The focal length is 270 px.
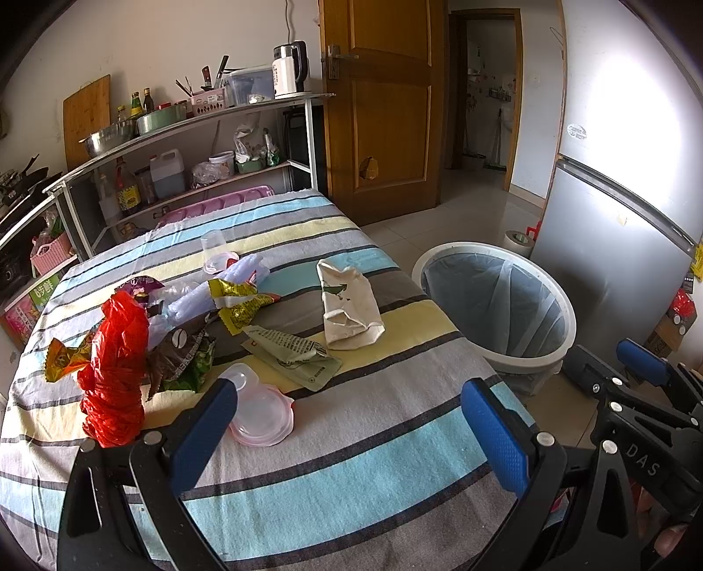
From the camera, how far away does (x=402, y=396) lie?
0.172 metres

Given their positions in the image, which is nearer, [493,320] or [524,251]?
[493,320]

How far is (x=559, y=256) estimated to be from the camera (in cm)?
59.8

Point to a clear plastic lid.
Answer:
[262,406]

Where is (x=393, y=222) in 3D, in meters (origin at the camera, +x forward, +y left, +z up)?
(1.483, -0.260, 0.452)

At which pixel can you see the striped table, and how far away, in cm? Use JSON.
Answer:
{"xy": [352, 439], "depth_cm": 15.0}

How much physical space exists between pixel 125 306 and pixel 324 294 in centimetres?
14.0

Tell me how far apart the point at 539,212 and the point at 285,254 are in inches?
93.85

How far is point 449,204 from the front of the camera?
174.9cm

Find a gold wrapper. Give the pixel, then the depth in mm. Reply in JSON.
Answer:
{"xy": [240, 301], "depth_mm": 217}

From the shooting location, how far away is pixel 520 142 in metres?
1.758

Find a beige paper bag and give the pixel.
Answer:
(349, 305)

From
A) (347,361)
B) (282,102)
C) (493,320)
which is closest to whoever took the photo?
(347,361)

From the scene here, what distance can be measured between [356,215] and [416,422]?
134.4 cm

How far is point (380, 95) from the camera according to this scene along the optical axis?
1025 mm

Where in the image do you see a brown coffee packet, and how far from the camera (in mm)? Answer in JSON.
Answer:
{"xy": [180, 352], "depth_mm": 160}

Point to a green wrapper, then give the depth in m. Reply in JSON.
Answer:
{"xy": [290, 354], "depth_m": 0.191}

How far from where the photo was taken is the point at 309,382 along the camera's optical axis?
181mm

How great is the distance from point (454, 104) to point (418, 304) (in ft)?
9.626

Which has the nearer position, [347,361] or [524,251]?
[347,361]

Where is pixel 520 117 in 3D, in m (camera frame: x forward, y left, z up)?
(1.611, -1.541, 1.646)

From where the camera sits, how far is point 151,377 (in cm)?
13.8

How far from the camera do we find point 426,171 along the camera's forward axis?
1.455 metres
